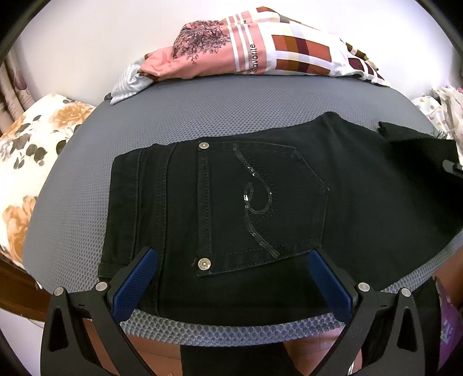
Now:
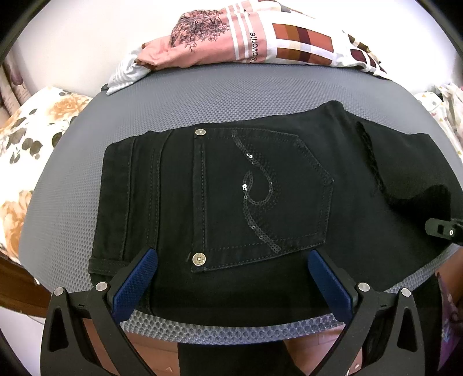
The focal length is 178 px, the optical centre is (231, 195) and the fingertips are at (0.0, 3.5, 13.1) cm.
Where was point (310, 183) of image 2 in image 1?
[306, 193]
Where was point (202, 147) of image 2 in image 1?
[206, 160]
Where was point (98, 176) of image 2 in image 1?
[104, 186]
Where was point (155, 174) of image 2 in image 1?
[162, 185]
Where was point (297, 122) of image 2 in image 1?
[295, 134]
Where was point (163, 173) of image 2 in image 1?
[169, 185]
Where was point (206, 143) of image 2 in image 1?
[209, 155]
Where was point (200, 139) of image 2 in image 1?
[204, 152]
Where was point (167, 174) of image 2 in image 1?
[173, 185]
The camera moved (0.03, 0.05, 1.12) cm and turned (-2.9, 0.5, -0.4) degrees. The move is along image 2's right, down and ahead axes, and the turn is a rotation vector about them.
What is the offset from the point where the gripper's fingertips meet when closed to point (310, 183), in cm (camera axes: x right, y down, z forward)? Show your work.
Match in image 1: (306, 193)
Lens distortion: small
Corrected for the turn = (306, 193) rotated by (2.9, -0.5, 0.4) degrees = (304, 185)
Disparity in x = 304 - 310 = -6 px, too small to triangulate
Depth ≈ 14.5 cm
Right of the camera ≈ 6.9 cm
Down from the camera ≈ -1.0 cm
Offset = (right, down, depth) - fingertips = (6.9, -1.0, 14.5) - (0.0, 3.5, 13.1) = (6.9, -4.5, 1.4) cm
Between the fingers? no
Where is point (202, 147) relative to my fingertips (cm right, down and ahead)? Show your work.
Match in image 1: (206, 160)
Lens distortion: small
Corrected for the turn = (206, 160) rotated by (2.9, -0.5, 0.4) degrees = (204, 150)
Disparity in y = 150 - 147 = 3 px, too small to triangulate
Depth ≈ 15.0 cm
Right of the camera ≈ -2.5 cm
Down from the camera ≈ -4.2 cm
Offset = (right, down, depth) - fingertips = (-2.5, -4.2, 15.0) - (0.0, 3.5, 13.1) = (-2.5, -7.7, 1.9) cm
Between the fingers? no
